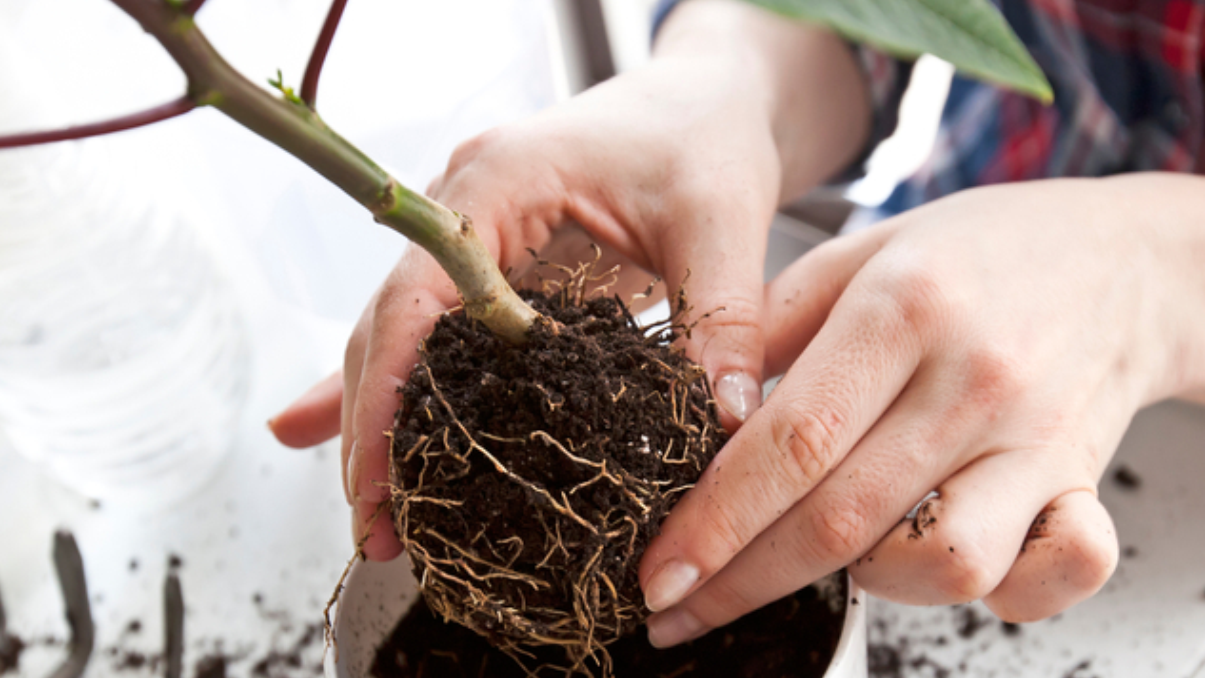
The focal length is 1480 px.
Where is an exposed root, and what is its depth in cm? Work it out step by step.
Location: (547, 471)
Endpoints: (501, 646), (612, 269)
Size in the image = sqrt((612 - 501)^2 + (646 - 269)^2) = 393 px
Actual size: about 10.6 cm
Depth = focal length * actual size / size in the image = 1480 * 10.6 / 393 = 39.9 cm
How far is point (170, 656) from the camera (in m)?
0.57
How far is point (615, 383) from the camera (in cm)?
39.4
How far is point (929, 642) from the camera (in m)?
0.56
